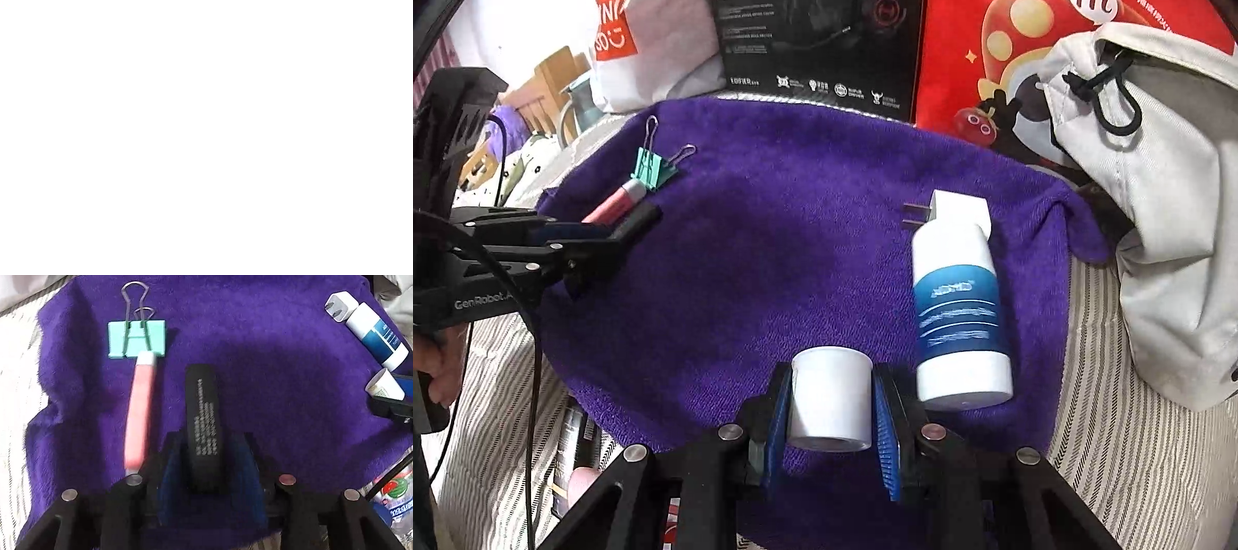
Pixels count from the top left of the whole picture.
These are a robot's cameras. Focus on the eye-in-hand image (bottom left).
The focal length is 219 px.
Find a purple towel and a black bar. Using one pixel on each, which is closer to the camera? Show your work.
Purple towel: pixel (249, 335), depth ≈ 17.8 cm
Black bar: pixel (203, 420), depth ≈ 12.6 cm
Comparison: 12.6 < 17.8
Answer: black bar
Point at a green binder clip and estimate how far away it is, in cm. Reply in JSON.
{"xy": [136, 344], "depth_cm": 14.8}
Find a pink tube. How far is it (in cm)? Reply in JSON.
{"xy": [139, 410], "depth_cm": 12.0}
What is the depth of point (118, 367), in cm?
14.8
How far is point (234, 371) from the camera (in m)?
0.158
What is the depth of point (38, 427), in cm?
8.5
